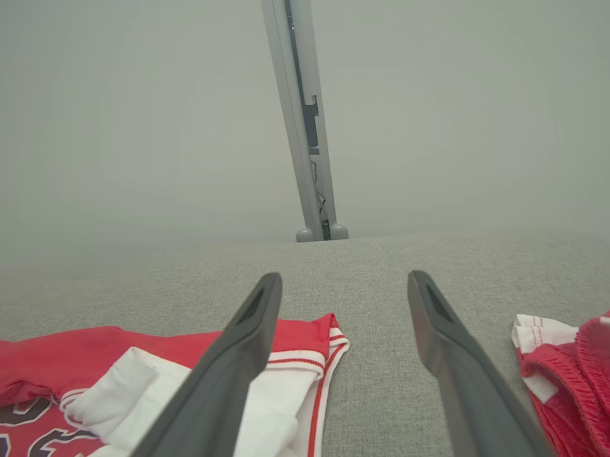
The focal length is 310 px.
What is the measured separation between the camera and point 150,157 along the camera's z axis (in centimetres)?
67.8

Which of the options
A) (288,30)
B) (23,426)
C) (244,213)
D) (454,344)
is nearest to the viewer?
(454,344)

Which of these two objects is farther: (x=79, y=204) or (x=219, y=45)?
(x=79, y=204)

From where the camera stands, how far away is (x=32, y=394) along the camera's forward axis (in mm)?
212

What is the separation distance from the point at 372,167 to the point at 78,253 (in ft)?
2.346

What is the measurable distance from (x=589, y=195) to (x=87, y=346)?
32.90 inches

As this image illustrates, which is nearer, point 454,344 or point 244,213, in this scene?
point 454,344

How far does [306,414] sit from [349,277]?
151mm

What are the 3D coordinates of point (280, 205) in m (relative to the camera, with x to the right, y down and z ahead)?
(-0.053, -0.048, 0.693)

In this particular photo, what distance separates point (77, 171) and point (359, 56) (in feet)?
2.009

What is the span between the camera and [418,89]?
1.836ft

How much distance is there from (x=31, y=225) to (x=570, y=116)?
45.58 inches

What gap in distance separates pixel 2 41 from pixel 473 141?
0.879 metres

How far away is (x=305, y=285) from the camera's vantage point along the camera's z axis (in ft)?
1.023

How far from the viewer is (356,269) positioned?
0.327m

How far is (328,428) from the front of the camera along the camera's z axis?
0.180m

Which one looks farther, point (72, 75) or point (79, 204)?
point (79, 204)

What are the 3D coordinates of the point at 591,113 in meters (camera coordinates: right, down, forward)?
(0.518, -0.213, 0.517)

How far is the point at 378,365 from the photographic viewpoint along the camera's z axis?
0.695 ft

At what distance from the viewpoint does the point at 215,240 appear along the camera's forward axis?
2.436 feet

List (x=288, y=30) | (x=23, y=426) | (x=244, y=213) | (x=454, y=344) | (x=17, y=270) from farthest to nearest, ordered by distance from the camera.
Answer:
(x=244, y=213) → (x=288, y=30) → (x=17, y=270) → (x=23, y=426) → (x=454, y=344)

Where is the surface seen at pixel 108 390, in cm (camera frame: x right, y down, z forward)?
(-11.0, 9.1, 17.9)

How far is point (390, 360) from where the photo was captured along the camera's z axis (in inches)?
8.42
